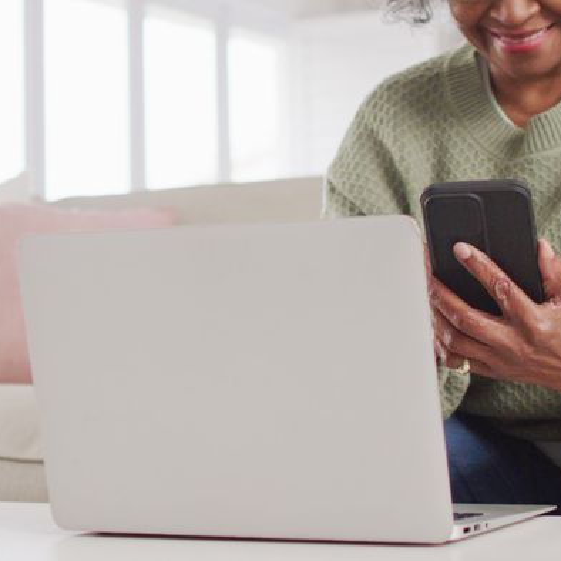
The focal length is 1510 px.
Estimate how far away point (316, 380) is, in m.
1.02
